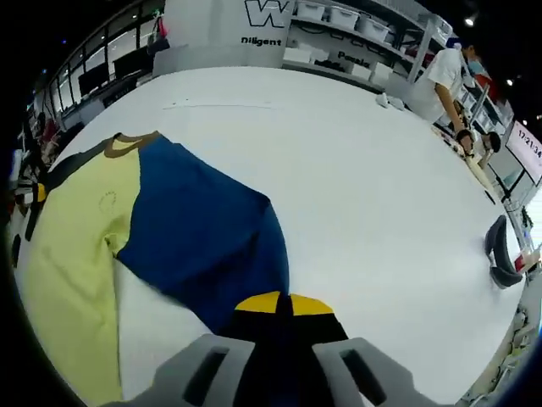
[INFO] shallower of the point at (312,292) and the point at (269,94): The point at (312,292)
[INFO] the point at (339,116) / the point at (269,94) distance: 183 millimeters
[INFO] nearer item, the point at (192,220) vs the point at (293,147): The point at (192,220)
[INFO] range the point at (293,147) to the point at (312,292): 193 millimeters
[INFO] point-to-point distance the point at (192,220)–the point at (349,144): 270 millimeters
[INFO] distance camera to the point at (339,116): 355 millimeters
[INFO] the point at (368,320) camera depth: 123 millimeters
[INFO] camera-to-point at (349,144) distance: 280 millimeters
